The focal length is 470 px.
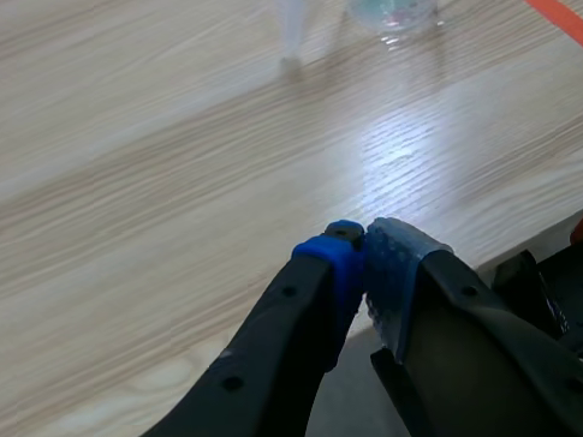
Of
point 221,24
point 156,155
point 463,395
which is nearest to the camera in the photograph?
point 463,395

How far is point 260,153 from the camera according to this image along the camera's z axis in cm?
32.0

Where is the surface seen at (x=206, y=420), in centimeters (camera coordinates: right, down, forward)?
(-1.1, 2.7, 6.2)

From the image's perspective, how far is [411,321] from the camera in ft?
0.344

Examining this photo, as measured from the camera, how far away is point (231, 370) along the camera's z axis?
0.235ft

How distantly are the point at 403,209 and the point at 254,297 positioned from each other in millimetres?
101

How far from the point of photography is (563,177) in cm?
27.0

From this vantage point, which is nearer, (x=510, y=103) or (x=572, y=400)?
(x=572, y=400)

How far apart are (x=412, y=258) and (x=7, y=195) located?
1.088ft

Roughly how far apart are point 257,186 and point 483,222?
0.141 meters

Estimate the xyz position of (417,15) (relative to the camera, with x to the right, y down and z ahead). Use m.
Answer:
(0.093, -0.150, 0.341)

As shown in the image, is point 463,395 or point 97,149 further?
point 97,149

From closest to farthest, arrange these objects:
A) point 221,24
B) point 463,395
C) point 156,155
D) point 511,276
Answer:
point 463,395 < point 156,155 < point 221,24 < point 511,276

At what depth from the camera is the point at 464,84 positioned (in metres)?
0.318

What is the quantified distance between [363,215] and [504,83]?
14.0 cm

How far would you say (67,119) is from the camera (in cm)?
37.1

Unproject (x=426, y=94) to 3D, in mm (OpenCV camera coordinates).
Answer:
(93, -86, 320)

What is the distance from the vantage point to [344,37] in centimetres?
36.1

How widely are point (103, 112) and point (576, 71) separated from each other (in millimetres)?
341

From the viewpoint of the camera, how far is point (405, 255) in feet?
0.341

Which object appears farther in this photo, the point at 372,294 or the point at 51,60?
the point at 51,60

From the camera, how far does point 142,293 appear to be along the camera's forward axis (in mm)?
285

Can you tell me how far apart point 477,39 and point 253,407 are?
0.345 m
